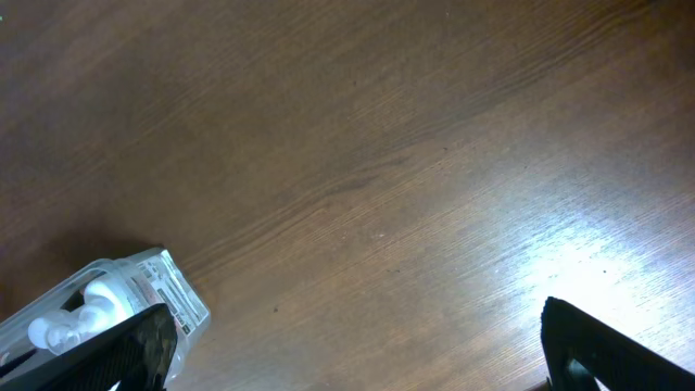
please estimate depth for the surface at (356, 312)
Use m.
0.410
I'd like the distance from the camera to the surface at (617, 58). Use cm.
35.6
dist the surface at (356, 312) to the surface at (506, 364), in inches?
7.3
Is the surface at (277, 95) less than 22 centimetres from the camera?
Nope.
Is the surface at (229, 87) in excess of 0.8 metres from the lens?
Nope.
